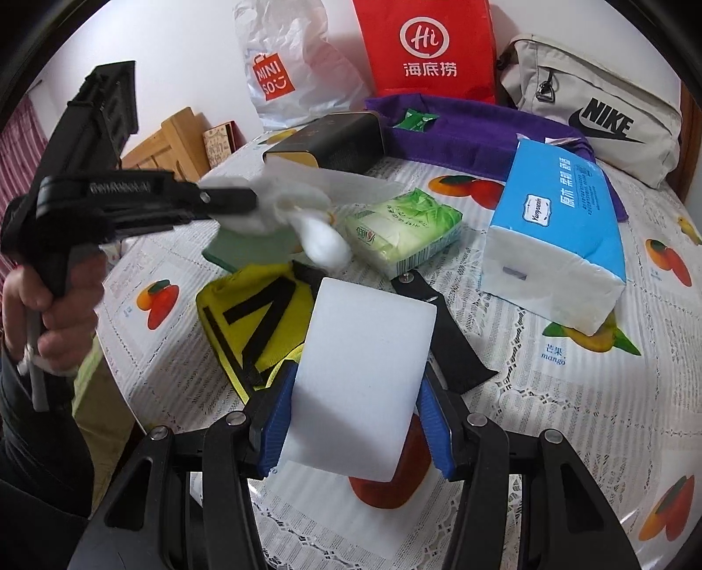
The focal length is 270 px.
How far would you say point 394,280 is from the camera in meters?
0.179

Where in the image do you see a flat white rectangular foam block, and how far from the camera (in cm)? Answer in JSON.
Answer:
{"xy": [364, 386], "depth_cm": 10.0}

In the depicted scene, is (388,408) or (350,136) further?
(350,136)

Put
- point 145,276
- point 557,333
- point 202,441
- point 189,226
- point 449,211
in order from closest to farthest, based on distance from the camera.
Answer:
point 202,441
point 557,333
point 449,211
point 145,276
point 189,226

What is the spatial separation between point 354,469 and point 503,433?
60 millimetres

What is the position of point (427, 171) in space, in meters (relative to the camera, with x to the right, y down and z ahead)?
(0.077, -0.138, 0.265)

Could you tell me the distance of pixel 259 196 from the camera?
0.166 metres

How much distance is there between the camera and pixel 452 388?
13.1cm

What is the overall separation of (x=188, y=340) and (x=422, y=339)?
0.182 metres

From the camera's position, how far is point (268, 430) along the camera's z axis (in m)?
0.071

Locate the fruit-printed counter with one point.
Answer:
(574, 437)

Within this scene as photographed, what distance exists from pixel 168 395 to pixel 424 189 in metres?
0.290

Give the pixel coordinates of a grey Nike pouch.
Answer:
(592,123)

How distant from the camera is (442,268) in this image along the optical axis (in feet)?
0.595

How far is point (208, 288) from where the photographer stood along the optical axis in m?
0.169

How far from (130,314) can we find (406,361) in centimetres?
30.4

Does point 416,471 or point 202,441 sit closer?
point 202,441

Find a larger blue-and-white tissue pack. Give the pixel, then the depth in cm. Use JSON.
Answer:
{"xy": [557, 246], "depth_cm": 10.6}

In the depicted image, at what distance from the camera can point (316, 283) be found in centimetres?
17.2

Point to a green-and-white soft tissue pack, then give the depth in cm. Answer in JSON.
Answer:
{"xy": [404, 228], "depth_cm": 17.6}

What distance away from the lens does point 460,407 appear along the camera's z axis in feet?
0.265

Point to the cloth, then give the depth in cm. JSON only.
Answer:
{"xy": [303, 219], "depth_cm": 15.7}

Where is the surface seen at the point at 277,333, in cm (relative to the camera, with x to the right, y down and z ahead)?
(-4.9, 2.1, 15.9)
